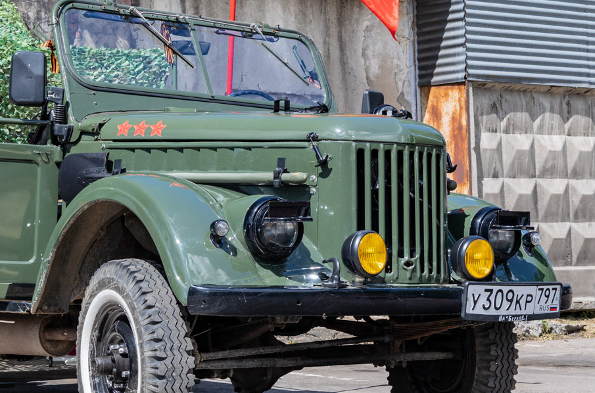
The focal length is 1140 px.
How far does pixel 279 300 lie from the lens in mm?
4714

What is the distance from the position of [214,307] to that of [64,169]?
6.14ft

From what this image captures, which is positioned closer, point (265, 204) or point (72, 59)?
point (265, 204)

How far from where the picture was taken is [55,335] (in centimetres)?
592

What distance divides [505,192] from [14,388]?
672cm

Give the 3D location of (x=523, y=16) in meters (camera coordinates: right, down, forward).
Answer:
(2.58, -2.07, 13.34)

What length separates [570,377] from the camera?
9.29m

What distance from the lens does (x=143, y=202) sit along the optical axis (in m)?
4.97

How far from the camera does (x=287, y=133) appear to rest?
208 inches

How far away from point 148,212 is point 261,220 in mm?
498

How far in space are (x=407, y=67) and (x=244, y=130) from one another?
8119mm

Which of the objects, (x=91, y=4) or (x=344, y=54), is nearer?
(x=91, y=4)

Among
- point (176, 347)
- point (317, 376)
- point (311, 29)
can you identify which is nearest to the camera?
point (176, 347)

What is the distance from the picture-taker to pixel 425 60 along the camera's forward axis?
13.3m

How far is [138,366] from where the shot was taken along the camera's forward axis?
483cm

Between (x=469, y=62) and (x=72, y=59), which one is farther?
(x=469, y=62)

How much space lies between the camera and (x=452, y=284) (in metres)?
5.37

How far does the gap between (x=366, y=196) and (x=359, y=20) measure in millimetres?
8154

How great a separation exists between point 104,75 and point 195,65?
1.82ft

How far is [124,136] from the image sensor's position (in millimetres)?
5979

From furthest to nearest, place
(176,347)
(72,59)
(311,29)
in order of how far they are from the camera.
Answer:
1. (311,29)
2. (72,59)
3. (176,347)

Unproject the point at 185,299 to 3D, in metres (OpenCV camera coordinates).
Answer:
(-0.46, 0.42, 4.64)

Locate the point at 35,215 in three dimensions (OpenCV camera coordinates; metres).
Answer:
(-1.43, 0.11, 6.14)
